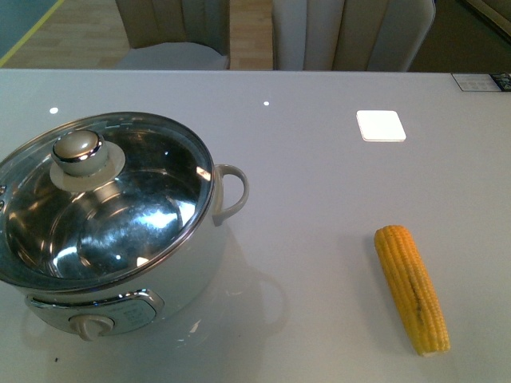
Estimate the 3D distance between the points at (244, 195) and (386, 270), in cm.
20.9
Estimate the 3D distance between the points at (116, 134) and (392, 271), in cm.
36.6
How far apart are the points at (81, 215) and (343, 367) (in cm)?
38.1
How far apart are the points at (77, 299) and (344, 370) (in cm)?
29.7
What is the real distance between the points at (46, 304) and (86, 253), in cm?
9.4
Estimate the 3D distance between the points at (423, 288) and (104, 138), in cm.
39.1
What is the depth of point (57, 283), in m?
0.269
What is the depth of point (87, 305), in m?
0.267
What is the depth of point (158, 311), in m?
0.324
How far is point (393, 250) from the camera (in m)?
0.398
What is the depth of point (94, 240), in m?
0.385
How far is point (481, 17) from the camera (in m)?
1.311
